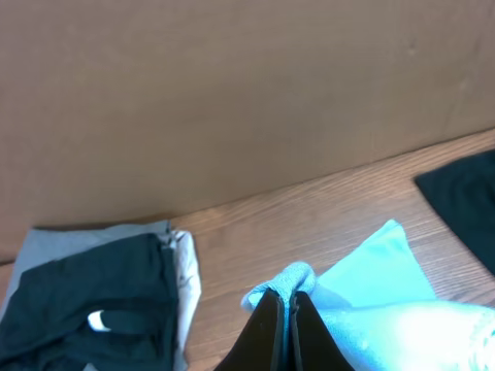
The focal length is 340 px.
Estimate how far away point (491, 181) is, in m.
0.56
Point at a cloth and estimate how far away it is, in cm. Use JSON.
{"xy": [50, 245], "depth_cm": 51.5}
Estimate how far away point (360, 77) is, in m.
0.42
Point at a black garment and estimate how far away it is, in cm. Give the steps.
Pixel: (116, 278)
Edges: (9, 302), (176, 302)
Size in the image = 176 − 9 = 167 px
Actual size ≈ 22.8 cm
Distance from the camera = focal length × actual size ÷ size in the image = 340 × 22.8 ÷ 167 = 46.4 cm
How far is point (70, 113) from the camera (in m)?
0.36
